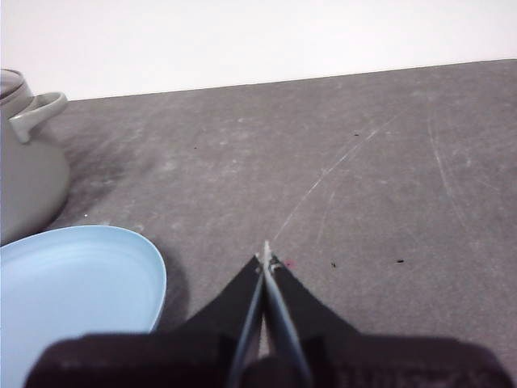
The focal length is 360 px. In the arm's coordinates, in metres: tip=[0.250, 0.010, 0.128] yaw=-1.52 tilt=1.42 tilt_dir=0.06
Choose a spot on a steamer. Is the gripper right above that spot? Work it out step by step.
Steamer: at (23, 173)
Where the gripper would land: below the image
Error right in the image ≈ -0.225 m
Error up in the image ≈ 0.197 m
Image right, in the arm's axes = (cos(yaw), sin(yaw)) = (cos(-1.52), sin(-1.52)) = (0.051, -0.999)
Image up, in the arm's axes = (-sin(yaw), cos(yaw)) = (0.999, 0.051)
Move = error right * image right + error up * image up = -0.225 * (0.051, -0.999) + 0.197 * (0.999, 0.051) = (0.185, 0.235) m
Target = tip + move = (0.250, 0.010) + (0.185, 0.235) = (0.435, 0.245) m
Distance to move = sqrt(0.185^2 + 0.235^2) = 0.299 m
Lined up (within 0.02 m)? 0.299 >= 0.02, so no
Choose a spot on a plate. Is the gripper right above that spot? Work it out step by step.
Plate: at (76, 284)
Where the gripper would land: below the image
Error right in the image ≈ -0.164 m
Error up in the image ≈ 0.121 m
Image right, in the arm's axes = (cos(yaw), sin(yaw)) = (cos(-1.52), sin(-1.52)) = (0.051, -0.999)
Image up, in the arm's axes = (-sin(yaw), cos(yaw)) = (0.999, 0.051)
Move = error right * image right + error up * image up = -0.164 * (0.051, -0.999) + 0.121 * (0.999, 0.051) = (0.113, 0.170) m
Target = tip + move = (0.250, 0.010) + (0.113, 0.170) = (0.363, 0.180) m
Distance to move = sqrt(0.113^2 + 0.170^2) = 0.204 m
Lined up (within 0.02 m)? 0.204 >= 0.02, so no
